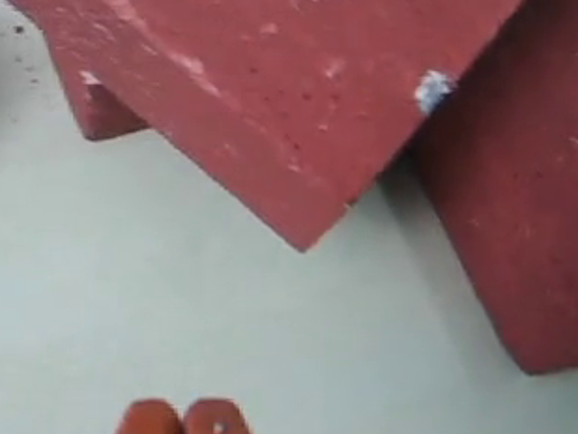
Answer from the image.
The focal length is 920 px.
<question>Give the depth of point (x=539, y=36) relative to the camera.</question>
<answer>Approximately 30.5 cm.</answer>
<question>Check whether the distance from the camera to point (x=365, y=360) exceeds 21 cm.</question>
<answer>Yes.</answer>
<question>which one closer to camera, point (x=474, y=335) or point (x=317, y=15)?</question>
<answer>Point (x=317, y=15).</answer>
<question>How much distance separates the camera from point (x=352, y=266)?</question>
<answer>Approximately 32.9 cm.</answer>
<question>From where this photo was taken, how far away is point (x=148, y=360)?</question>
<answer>Approximately 29.9 cm.</answer>
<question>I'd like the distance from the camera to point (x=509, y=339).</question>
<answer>Approximately 32.6 cm.</answer>
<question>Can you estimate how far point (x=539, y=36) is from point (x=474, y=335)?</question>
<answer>Approximately 10.4 cm.</answer>
